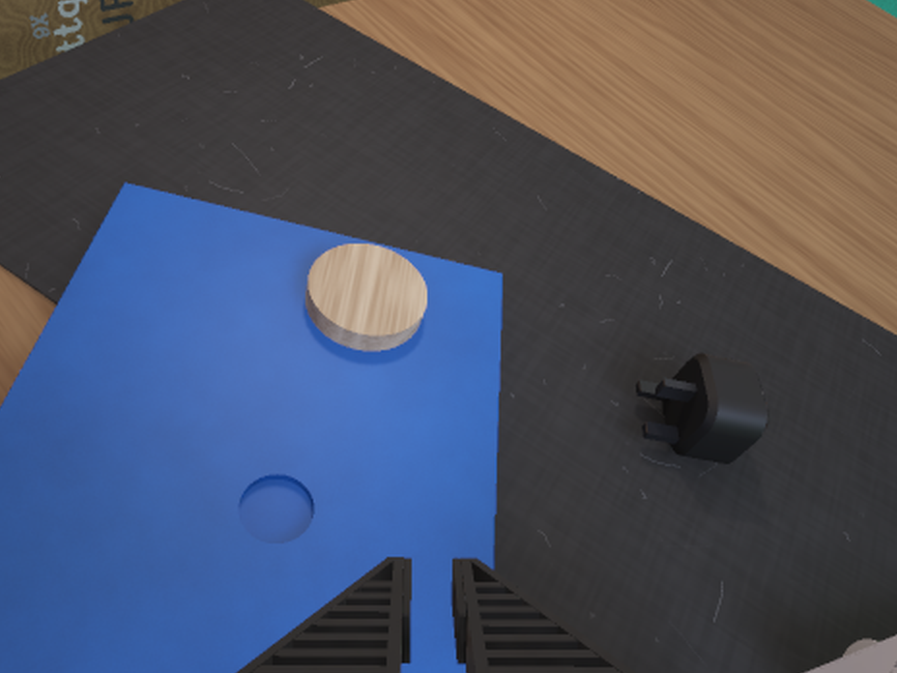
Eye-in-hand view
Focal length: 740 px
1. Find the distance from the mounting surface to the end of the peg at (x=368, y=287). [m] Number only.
0.01
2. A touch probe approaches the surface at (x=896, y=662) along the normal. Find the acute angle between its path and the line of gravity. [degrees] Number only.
89
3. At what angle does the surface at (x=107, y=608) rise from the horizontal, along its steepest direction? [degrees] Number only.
0
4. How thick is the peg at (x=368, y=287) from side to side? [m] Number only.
0.05
